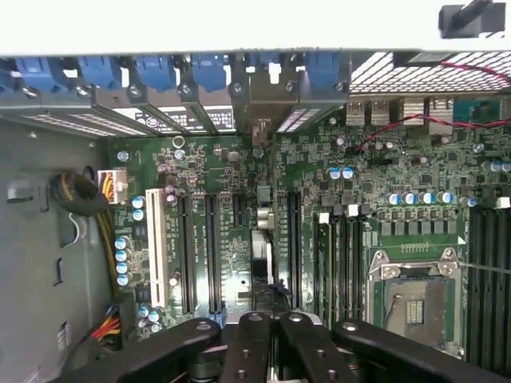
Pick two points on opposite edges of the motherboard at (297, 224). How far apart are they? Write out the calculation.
Actual size ≈ 28.3 cm
Opposite edges: (115, 213), (480, 236)
Size in the image = √((480 - 115)² + (236 - 213)²) = 366 px
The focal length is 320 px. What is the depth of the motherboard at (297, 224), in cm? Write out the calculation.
Distance = focal length · actual size / size in the image = 320 · 28.3 / 366 = 24.7 cm
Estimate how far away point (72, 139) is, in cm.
19.5
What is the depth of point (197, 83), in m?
0.118
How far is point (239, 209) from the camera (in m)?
0.236
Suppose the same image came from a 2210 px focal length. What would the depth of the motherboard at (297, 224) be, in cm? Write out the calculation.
Distance = focal length · actual size / size in the image = 2210 · 28.3 / 366 = 170.9 cm
